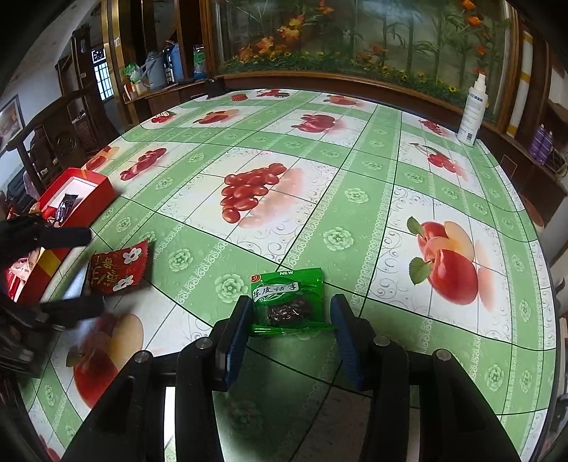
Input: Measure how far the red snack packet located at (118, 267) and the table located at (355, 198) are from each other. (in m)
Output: A string stretched from the red snack packet located at (118, 267) to the table would measure 0.213m.
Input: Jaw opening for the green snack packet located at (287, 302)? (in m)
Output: In reality, the green snack packet located at (287, 302) is 0.039m wide.
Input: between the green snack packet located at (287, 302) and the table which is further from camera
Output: Seen from the camera, of the green snack packet located at (287, 302) and the table the further one is the table.
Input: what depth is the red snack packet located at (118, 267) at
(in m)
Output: The image puts the red snack packet located at (118, 267) at a depth of 0.136m.
